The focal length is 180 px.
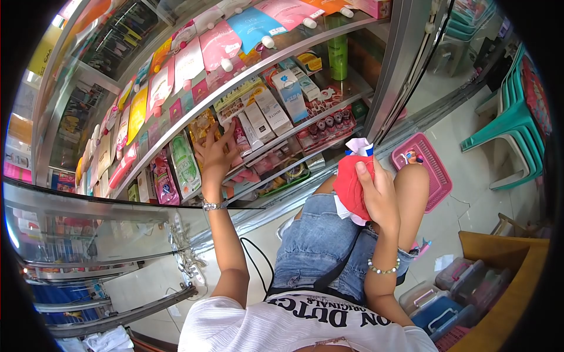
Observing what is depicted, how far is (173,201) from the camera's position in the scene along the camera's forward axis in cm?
43.5

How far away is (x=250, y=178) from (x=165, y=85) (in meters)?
0.407

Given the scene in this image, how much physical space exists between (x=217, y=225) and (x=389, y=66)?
40.8 centimetres

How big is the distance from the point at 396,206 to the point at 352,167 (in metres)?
0.094

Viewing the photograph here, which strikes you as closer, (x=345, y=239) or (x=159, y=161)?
(x=345, y=239)

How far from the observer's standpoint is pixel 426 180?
0.282m

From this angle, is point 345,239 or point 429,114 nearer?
point 345,239

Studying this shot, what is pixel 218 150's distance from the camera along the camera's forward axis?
0.338 metres

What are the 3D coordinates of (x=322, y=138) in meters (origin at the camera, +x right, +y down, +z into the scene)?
(0.110, -0.107, 0.471)

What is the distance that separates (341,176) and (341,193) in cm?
2.7

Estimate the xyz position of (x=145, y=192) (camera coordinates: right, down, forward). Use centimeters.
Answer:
(-41.7, 4.3, 43.8)

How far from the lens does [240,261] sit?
0.358 metres

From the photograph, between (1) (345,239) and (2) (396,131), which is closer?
(1) (345,239)

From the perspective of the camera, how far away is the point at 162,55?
10.12 inches

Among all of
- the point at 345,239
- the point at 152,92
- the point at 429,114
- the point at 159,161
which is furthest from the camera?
the point at 429,114

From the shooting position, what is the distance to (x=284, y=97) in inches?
11.06

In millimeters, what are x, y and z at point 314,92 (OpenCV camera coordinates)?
(71, -186, 352)

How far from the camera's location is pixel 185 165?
16.57 inches

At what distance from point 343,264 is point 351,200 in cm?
16.2

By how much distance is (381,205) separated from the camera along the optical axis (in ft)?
0.753

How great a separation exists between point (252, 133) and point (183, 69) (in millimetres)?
207

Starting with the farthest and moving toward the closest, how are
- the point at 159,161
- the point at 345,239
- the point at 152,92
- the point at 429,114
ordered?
the point at 429,114 → the point at 159,161 → the point at 345,239 → the point at 152,92

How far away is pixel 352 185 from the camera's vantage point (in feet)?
0.834
